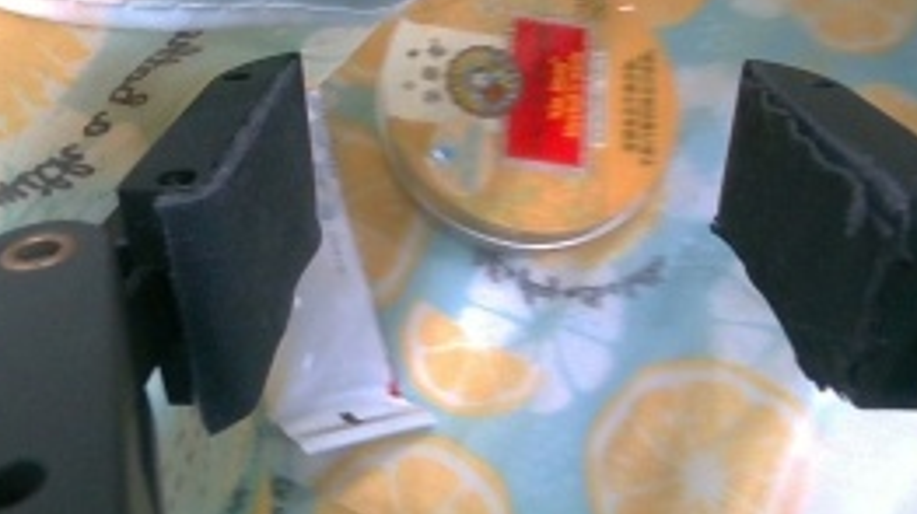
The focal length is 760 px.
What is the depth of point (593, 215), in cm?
16.9
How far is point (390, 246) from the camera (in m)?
0.18
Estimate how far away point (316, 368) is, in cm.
16.6
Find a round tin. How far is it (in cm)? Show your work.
Location: (526, 127)
Endpoints: (378, 123), (674, 86)
Apparent span = sqrt((674 - 378)^2 + (123 - 86)^2) = 298 px
Physical span ≈ 7.1 cm
Distance from the camera = focal length * physical span / apparent span = 760 * 7.1 / 298 = 18.1 cm
